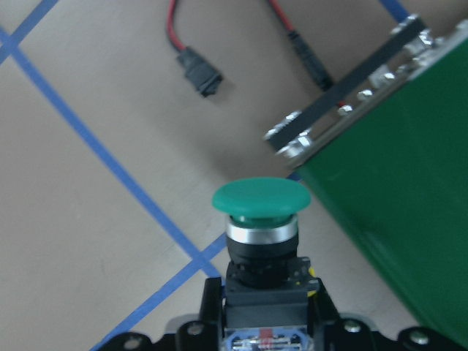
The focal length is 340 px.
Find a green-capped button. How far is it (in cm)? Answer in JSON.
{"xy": [256, 201], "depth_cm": 13.7}
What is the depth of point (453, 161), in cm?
19.0
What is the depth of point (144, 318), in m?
0.296
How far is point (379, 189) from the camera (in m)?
0.196
